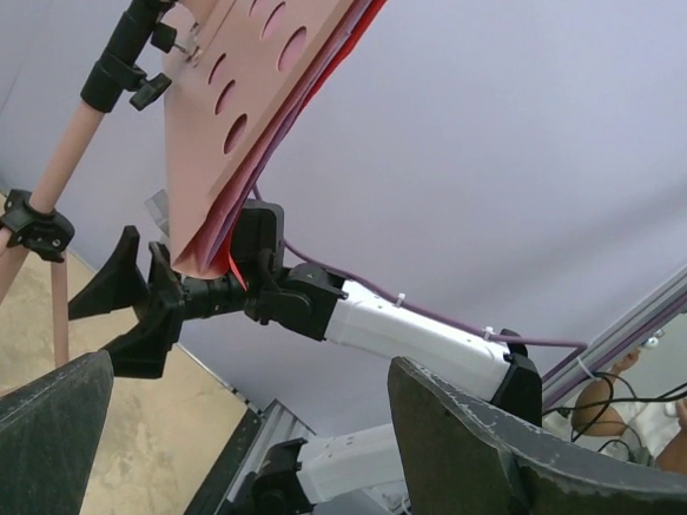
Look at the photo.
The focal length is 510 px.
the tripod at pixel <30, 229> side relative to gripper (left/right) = left
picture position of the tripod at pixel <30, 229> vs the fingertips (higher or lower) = higher
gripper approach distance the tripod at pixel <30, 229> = 21.2 cm
